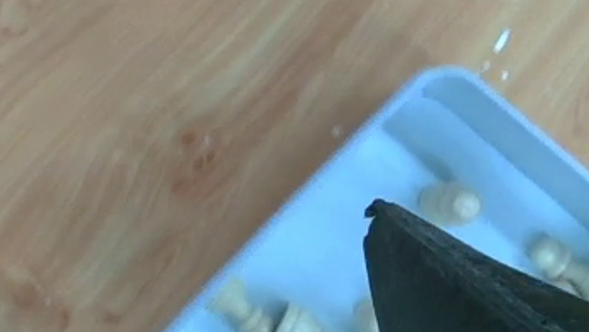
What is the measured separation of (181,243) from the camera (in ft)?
0.946

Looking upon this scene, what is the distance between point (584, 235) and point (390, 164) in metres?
0.070

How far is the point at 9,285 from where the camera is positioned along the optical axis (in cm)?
28.7

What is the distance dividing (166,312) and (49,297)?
0.159ft

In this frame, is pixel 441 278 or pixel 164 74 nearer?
pixel 441 278

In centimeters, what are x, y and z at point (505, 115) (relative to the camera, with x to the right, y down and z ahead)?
(6.2, -1.6, 23.4)

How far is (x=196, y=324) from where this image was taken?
11.20 inches

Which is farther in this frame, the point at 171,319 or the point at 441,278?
the point at 171,319

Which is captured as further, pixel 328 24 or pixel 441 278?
pixel 328 24

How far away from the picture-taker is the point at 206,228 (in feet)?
0.947

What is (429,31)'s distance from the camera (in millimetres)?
293

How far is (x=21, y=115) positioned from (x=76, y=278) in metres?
0.072

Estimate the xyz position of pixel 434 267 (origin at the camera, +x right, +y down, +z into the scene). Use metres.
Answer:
(0.021, 0.015, 0.119)

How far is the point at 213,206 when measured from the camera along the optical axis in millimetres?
289

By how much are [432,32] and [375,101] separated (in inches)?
1.36

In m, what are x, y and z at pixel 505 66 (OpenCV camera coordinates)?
(0.078, -0.038, 0.292)

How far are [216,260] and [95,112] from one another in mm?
78

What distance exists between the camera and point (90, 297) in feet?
0.942

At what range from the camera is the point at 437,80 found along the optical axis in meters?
0.241

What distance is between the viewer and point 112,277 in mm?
288

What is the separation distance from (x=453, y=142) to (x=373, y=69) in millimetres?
41
